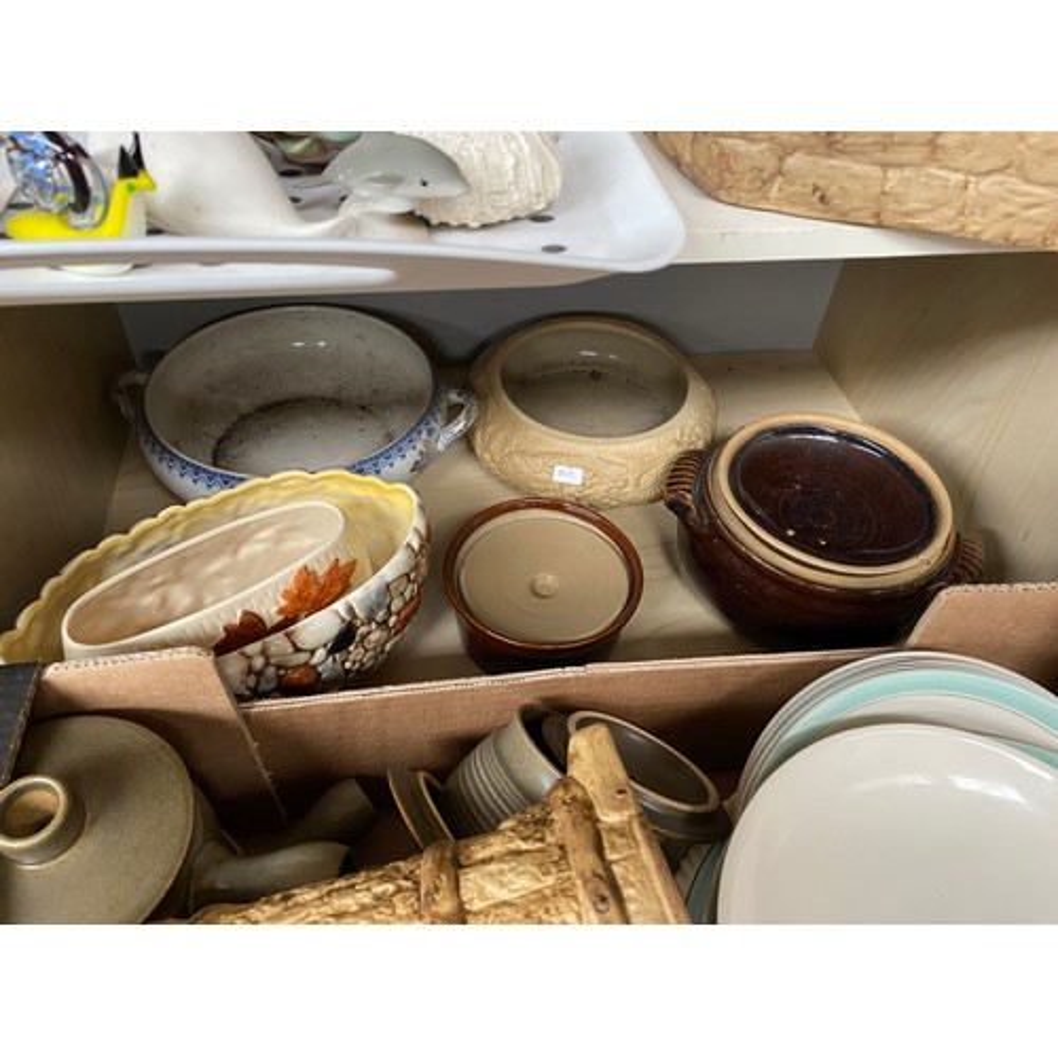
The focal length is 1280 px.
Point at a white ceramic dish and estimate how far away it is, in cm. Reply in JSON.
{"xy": [290, 398], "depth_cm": 106.3}
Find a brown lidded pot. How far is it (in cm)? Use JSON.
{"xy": [817, 530], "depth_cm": 94.1}
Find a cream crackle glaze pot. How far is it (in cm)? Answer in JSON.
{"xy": [587, 409], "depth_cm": 109.6}
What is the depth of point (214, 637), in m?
0.79
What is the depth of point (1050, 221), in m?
0.75
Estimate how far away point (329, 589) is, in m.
0.82
